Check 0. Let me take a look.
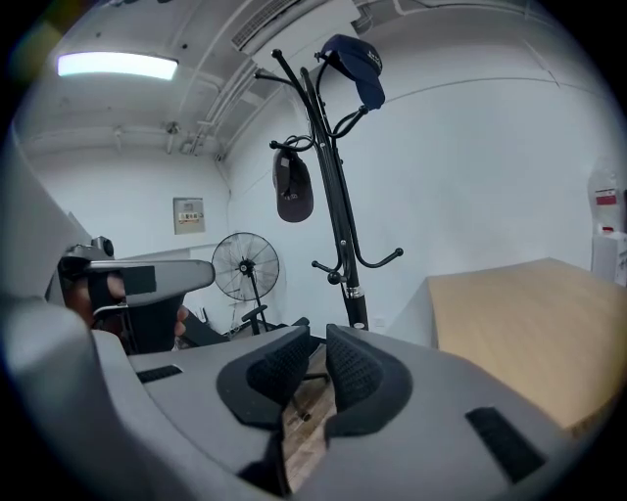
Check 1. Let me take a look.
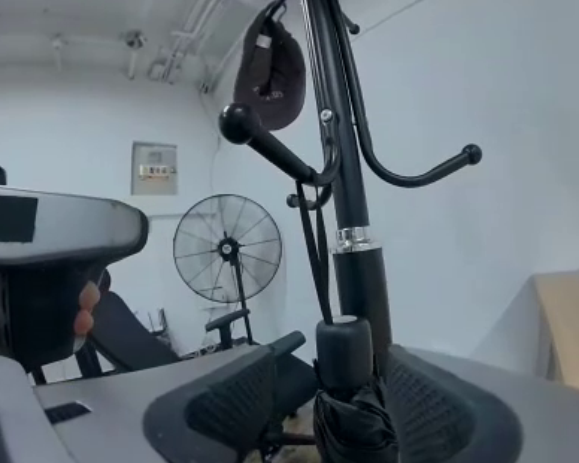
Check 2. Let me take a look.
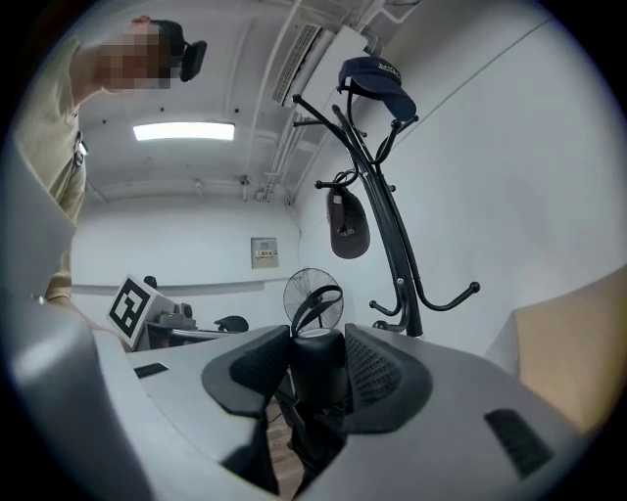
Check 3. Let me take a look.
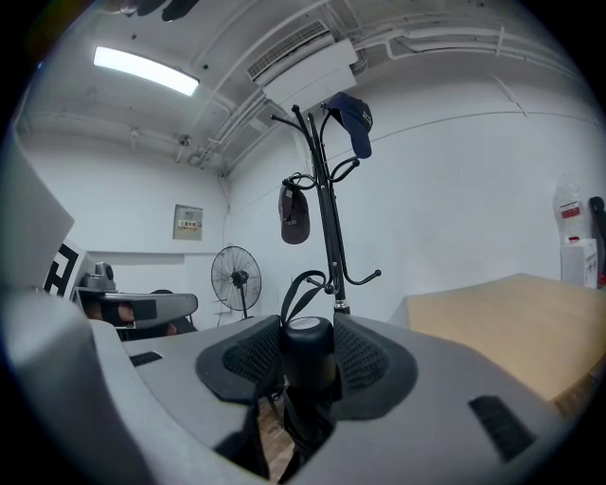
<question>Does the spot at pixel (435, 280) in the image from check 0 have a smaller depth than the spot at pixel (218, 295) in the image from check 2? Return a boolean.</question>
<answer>true</answer>
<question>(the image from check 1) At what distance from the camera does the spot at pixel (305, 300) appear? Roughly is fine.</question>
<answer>1.6 m</answer>
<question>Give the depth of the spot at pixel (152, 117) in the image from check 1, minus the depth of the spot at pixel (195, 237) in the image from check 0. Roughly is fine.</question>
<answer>0.4 m</answer>
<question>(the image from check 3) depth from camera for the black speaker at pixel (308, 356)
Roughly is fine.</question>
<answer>0.1 m</answer>
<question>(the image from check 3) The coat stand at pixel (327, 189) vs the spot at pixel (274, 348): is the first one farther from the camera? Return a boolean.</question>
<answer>true</answer>
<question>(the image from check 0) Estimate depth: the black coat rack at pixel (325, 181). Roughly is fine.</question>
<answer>0.3 m</answer>
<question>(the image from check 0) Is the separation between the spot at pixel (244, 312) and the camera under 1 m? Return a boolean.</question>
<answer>false</answer>
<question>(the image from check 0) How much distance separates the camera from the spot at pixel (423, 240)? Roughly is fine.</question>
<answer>0.9 m</answer>
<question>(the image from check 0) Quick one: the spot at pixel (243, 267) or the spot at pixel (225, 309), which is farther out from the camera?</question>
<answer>the spot at pixel (225, 309)</answer>
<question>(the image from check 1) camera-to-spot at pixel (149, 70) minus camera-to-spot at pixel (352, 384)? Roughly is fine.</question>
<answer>2.1 m</answer>
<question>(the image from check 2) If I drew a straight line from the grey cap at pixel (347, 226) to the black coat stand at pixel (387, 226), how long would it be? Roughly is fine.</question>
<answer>0.3 m</answer>
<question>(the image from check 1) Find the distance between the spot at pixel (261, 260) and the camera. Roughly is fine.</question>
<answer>1.7 m</answer>
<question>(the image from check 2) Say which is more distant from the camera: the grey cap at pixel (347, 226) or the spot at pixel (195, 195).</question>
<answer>the spot at pixel (195, 195)</answer>
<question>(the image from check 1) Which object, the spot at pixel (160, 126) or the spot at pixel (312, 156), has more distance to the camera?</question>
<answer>the spot at pixel (160, 126)</answer>
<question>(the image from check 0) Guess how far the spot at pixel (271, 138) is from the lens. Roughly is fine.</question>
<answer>1.6 m</answer>
